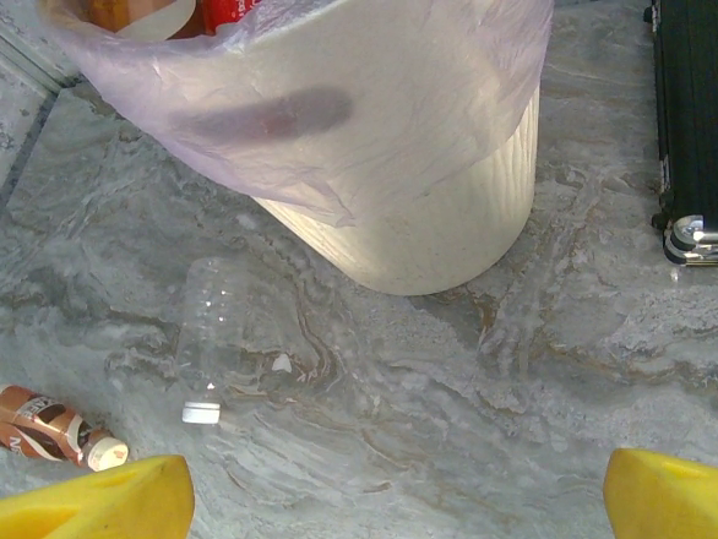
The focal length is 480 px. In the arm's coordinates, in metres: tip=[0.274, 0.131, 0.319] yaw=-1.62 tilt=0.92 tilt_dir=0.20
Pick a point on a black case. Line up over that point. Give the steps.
Black case: at (717, 48)
Spot straight below the gripper: (525, 503)
Gap right in the picture ~ 0.194 m
Gap up in the picture ~ 0.321 m
Picture right, in the arm's axes = (cos(yaw), sin(yaw)) = (cos(-1.62), sin(-1.62)) = (-0.049, -0.999)
Picture up, in the arm's axes = (-sin(yaw), cos(yaw)) = (0.999, -0.049)
Move = gap right * picture right + gap up * picture up = 0.194 * (-0.049, -0.999) + 0.321 * (0.999, -0.049) = (0.311, -0.210) m
New position = tip + move = (0.274, 0.131) + (0.311, -0.210) = (0.585, -0.079) m
Distance to move = sqrt(0.311**2 + (-0.210)**2) = 0.375 m
Lined up before the move (within 0.02 m)? 0.375 >= 0.02, so no
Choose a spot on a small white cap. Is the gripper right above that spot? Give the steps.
Small white cap: at (197, 413)
Spot straight below the gripper: (525, 503)
Gap right in the picture ~ -0.279 m
Gap up in the picture ~ 0.081 m
Picture right, in the arm's axes = (cos(yaw), sin(yaw)) = (cos(-1.62), sin(-1.62)) = (-0.049, -0.999)
Picture up, in the arm's axes = (-sin(yaw), cos(yaw)) = (0.999, -0.049)
Move = gap right * picture right + gap up * picture up = -0.279 * (-0.049, -0.999) + 0.081 * (0.999, -0.049) = (0.095, 0.275) m
New position = tip + move = (0.274, 0.131) + (0.095, 0.275) = (0.369, 0.406) m
Distance to move = sqrt(0.095**2 + 0.275**2) = 0.291 m
Lined up (within 0.02 m)? 0.291 >= 0.02, so no
